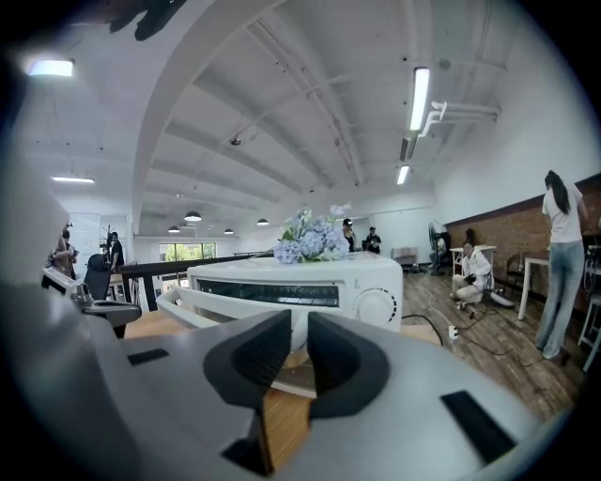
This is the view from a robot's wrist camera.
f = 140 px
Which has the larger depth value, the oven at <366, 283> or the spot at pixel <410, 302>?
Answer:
the spot at pixel <410, 302>
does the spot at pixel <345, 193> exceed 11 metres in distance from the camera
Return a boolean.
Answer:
false
